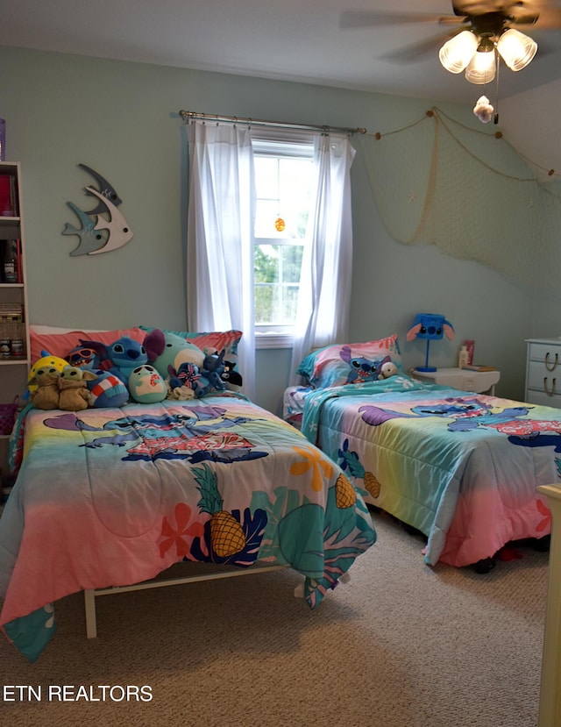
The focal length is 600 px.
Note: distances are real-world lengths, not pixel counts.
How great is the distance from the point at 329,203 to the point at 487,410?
1775 mm

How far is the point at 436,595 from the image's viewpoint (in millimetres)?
2283

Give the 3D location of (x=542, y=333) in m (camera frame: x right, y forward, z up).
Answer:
(2.11, 4.83, 0.24)

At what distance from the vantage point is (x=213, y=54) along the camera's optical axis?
347cm

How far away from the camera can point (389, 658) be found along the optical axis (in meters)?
1.89

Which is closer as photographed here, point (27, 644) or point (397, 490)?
point (27, 644)

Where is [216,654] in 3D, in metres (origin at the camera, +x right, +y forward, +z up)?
(-0.20, 1.91, -0.93)

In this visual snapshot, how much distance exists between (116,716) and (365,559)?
1283 millimetres

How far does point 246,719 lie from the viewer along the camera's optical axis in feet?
5.27

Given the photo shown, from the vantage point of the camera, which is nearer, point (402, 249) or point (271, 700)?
point (271, 700)

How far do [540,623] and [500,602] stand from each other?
0.17 metres

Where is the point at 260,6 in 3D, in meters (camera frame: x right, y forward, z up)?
(-0.09, 2.86, 1.70)

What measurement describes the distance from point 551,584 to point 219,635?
3.90 ft

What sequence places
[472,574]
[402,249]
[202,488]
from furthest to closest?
[402,249] → [472,574] → [202,488]

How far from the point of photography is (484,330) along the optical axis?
4750 millimetres

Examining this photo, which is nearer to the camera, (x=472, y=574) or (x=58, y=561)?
(x=58, y=561)

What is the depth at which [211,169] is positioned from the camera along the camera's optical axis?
368cm

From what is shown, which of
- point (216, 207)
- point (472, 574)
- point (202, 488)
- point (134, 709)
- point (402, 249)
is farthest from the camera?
point (402, 249)

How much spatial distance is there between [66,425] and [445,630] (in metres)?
1.65

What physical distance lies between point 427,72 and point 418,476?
2575 mm

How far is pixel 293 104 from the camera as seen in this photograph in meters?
3.96

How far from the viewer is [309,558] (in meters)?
2.03

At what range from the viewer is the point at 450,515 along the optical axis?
8.13 ft
